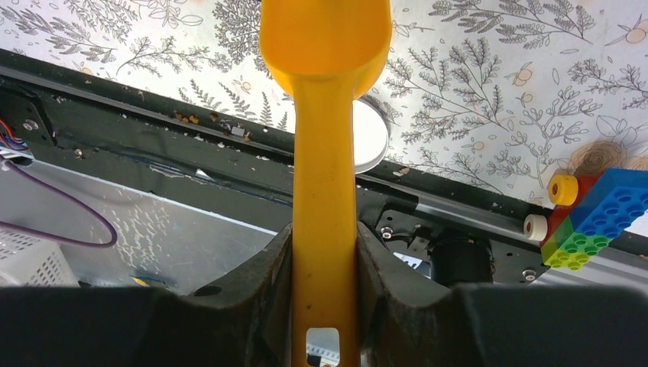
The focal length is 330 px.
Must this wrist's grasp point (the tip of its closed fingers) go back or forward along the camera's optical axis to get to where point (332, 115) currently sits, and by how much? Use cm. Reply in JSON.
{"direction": "back", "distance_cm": 2.7}

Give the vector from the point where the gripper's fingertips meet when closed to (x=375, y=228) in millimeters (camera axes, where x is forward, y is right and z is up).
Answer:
(242, 58, -31)

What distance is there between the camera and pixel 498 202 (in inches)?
14.00

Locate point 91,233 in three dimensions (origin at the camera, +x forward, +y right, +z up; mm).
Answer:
(561, -405, -79)

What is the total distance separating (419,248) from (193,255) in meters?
0.358

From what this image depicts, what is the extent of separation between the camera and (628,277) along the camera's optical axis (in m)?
0.367

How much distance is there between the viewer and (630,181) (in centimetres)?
23.8

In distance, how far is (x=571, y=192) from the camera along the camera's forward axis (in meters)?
0.283

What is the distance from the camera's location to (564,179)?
0.286m

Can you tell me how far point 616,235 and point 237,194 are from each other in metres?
0.378

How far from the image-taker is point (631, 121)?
0.842 feet

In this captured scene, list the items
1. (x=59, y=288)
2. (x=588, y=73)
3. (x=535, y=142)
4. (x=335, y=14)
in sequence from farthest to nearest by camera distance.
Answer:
(x=535, y=142) → (x=588, y=73) → (x=335, y=14) → (x=59, y=288)

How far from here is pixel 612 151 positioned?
0.275 metres

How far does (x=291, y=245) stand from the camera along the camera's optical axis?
0.368ft

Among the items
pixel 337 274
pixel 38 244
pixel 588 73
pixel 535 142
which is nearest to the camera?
pixel 337 274

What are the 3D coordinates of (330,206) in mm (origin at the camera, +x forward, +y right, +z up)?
(115, 1, -6)

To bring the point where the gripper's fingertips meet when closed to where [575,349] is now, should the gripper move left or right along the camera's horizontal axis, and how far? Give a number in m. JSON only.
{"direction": "right", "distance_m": 0.023}

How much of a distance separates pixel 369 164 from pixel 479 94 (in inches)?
4.55

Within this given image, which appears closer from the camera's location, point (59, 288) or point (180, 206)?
point (59, 288)

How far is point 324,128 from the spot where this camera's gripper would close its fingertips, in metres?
0.049

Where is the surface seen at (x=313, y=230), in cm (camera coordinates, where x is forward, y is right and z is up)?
(11.3, -0.5, -1.5)

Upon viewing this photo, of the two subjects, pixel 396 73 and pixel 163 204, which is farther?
pixel 163 204

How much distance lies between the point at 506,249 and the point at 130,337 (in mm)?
405

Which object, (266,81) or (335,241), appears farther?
(266,81)

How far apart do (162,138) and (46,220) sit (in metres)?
0.370

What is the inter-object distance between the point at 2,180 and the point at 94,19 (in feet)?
1.277

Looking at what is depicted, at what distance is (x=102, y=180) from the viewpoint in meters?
0.449
